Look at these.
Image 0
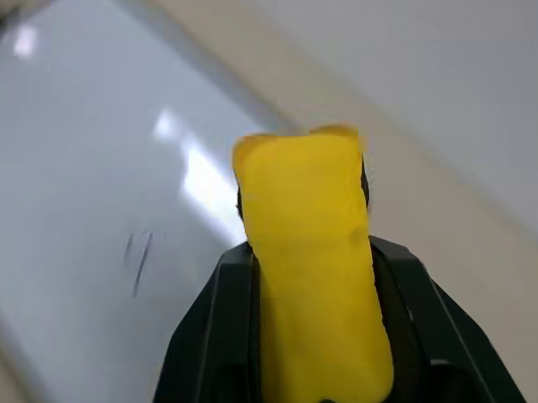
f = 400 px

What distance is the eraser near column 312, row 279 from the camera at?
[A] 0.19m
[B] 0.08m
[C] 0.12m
B

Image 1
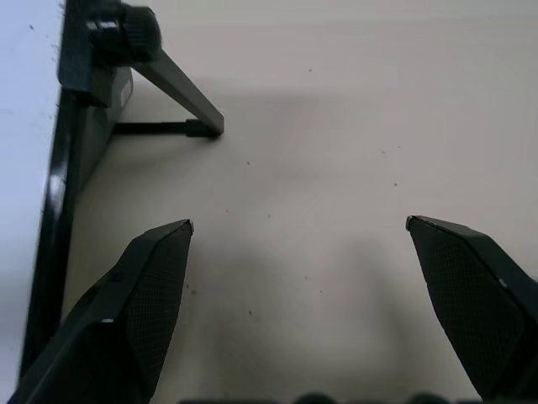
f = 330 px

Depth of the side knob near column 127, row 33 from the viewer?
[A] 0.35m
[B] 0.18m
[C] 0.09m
C

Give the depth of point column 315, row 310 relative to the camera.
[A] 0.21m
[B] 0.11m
B

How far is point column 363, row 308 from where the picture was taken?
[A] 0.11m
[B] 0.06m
A

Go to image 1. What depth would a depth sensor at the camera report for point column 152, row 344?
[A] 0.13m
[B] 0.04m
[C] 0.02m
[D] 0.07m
D

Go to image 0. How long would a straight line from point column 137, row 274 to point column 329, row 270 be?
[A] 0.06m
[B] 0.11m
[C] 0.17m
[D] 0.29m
C

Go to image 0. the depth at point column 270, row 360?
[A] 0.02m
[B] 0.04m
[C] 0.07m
C

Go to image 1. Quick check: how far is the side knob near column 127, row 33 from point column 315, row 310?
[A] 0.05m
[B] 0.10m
B

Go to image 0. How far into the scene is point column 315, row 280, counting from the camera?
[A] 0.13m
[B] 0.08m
B

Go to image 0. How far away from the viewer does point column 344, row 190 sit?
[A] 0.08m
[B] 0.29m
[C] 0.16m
A

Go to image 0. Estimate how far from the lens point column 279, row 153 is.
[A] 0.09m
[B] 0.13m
A

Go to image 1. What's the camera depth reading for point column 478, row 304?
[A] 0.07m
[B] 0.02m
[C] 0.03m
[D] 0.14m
A

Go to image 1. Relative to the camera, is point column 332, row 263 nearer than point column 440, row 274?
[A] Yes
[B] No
B

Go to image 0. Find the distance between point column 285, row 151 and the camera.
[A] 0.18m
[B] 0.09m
B

